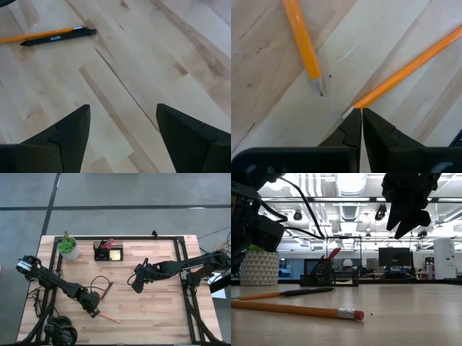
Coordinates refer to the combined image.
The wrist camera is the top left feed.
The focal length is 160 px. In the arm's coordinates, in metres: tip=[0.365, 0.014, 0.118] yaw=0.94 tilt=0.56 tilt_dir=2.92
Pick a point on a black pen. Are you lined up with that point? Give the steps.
Black pen: pixel (57, 37)
Spot straight below the gripper: (139, 111)
Gap right in the image ≈ -0.136 m
Gap up in the image ≈ 0.125 m
Image right, in the arm's axes = (cos(yaw), sin(yaw)) = (cos(0.94), sin(0.94)) = (0.590, 0.808)
Image up, in the arm's axes = (-sin(yaw), cos(yaw)) = (-0.808, 0.590)
Move = gap right × image right + gap up × image up = -0.136 × (0.590, 0.808) + 0.125 × (-0.808, 0.590) = (-0.181, -0.036) m
Goal = tip + move = (0.365, 0.014) + (-0.181, -0.036) = (0.184, -0.022) m
Length of the move = √((-0.181)² + (-0.036)²) = 0.185 m
Lined up (within 0.02 m)? 0.185 ≥ 0.02, so no
